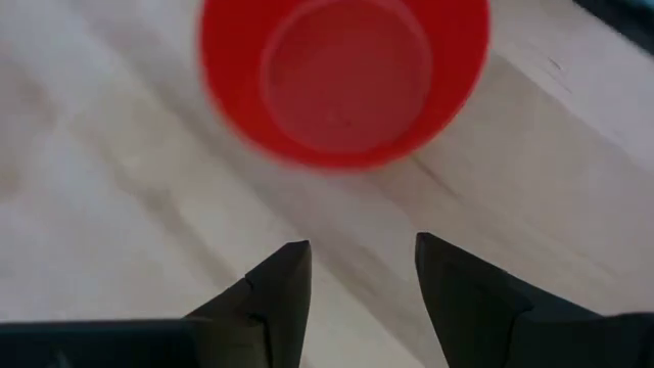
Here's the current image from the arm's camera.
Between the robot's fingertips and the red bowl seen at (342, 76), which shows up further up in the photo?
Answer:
the red bowl seen at (342, 76)
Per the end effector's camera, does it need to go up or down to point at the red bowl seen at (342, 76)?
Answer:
up
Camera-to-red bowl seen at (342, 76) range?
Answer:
180 mm
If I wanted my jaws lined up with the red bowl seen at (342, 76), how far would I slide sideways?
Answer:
left 3 mm
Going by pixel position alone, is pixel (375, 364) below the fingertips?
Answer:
yes
